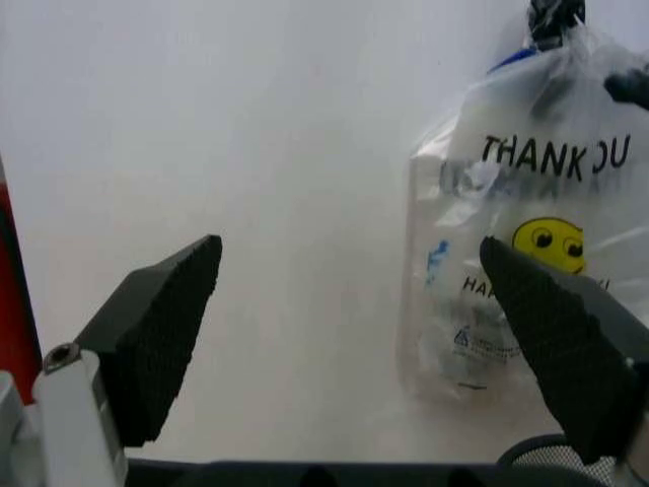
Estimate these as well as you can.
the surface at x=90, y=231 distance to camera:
52.4 cm
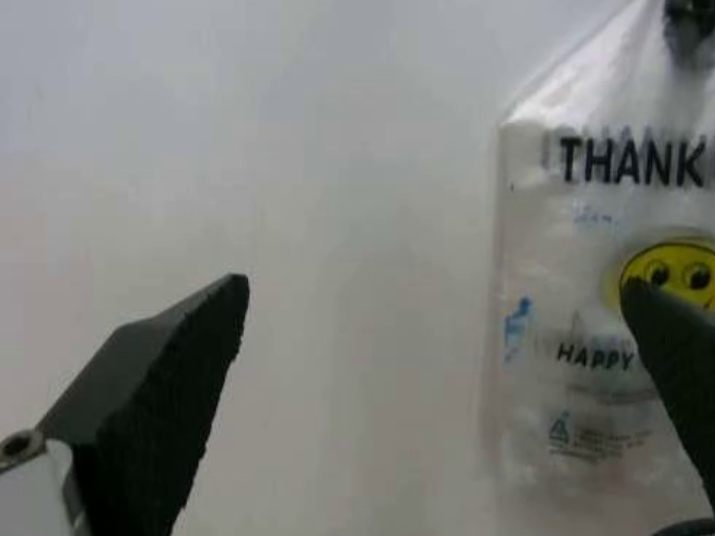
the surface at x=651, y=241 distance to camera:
41.5 cm
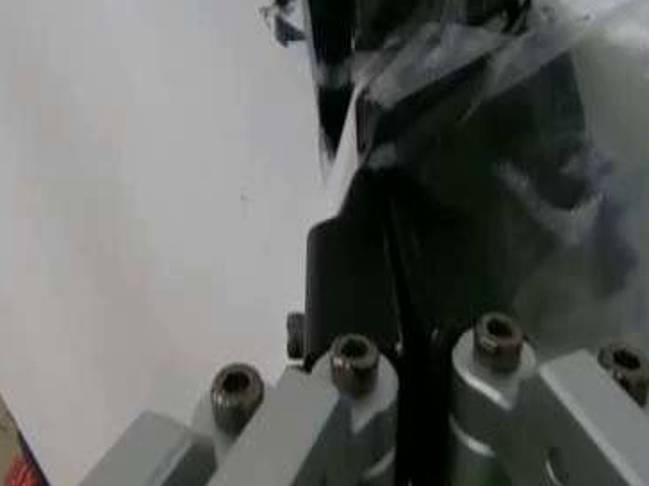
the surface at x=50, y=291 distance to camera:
47.6 cm
